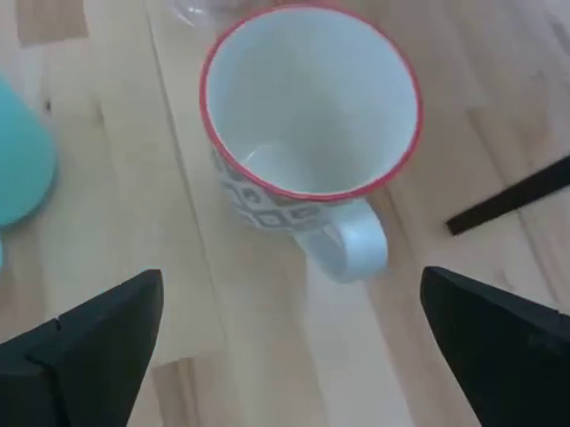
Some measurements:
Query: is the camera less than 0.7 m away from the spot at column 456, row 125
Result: yes
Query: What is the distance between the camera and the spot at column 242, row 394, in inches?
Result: 8.1
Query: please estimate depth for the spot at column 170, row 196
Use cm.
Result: 23.3
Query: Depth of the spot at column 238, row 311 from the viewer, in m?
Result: 0.219
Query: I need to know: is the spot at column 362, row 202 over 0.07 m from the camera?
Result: yes
